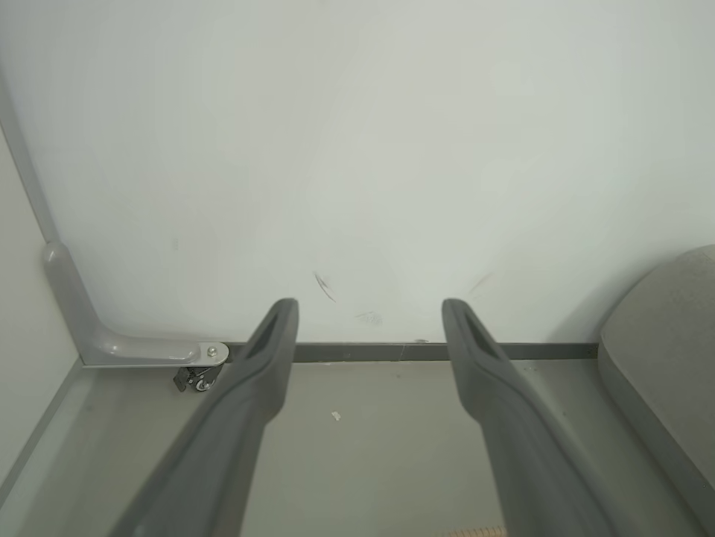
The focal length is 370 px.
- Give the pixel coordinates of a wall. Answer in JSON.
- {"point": [378, 148]}
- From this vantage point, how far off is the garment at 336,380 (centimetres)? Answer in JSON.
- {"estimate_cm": null}
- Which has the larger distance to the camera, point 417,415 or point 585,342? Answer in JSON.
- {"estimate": "point 585,342"}
